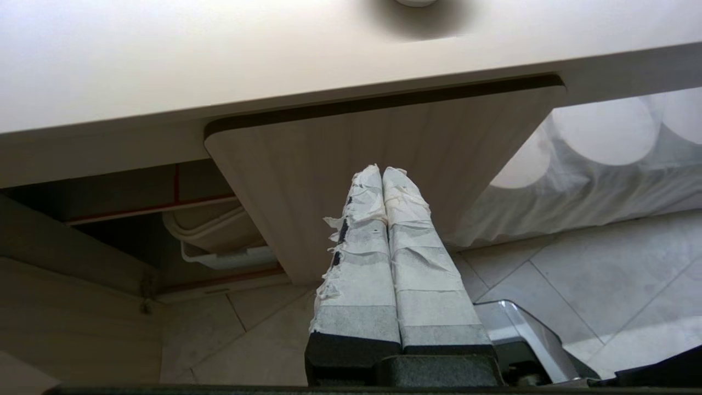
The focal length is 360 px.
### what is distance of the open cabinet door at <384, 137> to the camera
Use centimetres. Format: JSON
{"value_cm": 41.4}

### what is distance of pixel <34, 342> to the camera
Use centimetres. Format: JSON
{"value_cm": 59.2}

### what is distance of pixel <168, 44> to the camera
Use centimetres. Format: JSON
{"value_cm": 34.2}

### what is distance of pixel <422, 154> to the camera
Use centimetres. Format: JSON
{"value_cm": 47.1}

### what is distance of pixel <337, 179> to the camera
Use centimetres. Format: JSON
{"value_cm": 48.8}

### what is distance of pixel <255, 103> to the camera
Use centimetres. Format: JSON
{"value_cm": 32.1}

